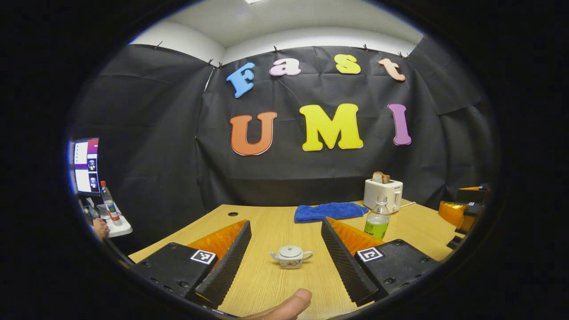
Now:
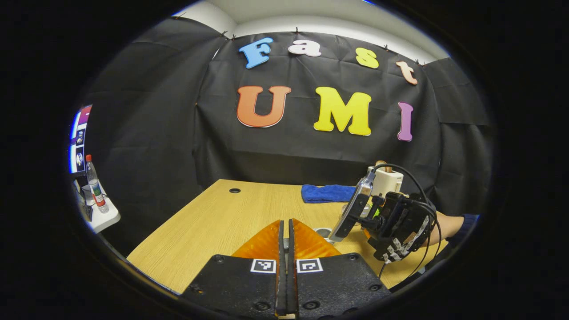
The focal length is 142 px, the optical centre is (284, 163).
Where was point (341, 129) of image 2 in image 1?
[331, 146]
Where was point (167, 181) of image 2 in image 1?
[176, 206]
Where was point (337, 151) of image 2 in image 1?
[329, 169]
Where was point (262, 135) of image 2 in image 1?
[255, 163]
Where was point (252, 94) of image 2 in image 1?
[242, 123]
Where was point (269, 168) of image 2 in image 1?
[266, 192]
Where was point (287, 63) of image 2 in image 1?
[270, 87]
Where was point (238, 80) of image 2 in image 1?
[229, 110]
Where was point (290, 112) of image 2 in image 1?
[279, 136]
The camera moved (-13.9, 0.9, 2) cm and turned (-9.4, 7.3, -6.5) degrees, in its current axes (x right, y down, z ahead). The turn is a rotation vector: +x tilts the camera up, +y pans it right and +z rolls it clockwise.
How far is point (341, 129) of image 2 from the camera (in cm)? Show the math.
Match in image 1: (331, 146)
Lens distortion: too large to triangulate
Depth ≈ 72.3 cm
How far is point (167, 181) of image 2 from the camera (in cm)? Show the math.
Match in image 1: (176, 206)
Lens distortion: too large to triangulate
Depth ≈ 57.0 cm
